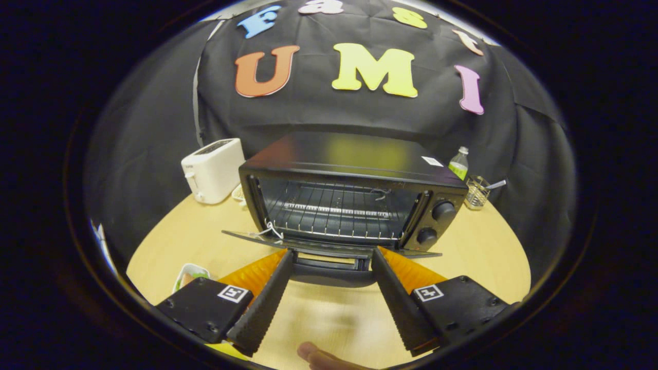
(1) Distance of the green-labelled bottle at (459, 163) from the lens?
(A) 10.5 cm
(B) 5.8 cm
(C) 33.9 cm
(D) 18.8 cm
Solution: (C)
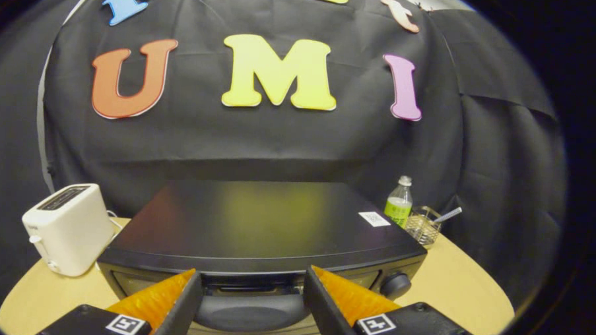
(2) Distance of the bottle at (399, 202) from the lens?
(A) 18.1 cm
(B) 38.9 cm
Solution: (B)
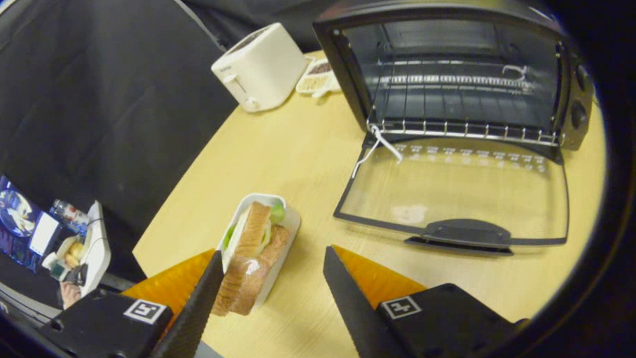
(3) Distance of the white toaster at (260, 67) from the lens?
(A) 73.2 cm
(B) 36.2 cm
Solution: (B)
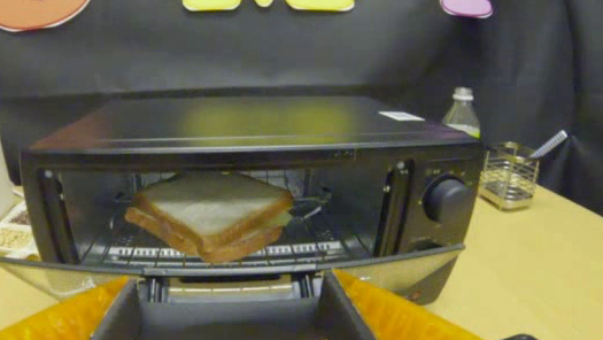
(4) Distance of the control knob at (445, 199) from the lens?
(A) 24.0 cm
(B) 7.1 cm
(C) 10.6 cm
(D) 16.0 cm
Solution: (A)
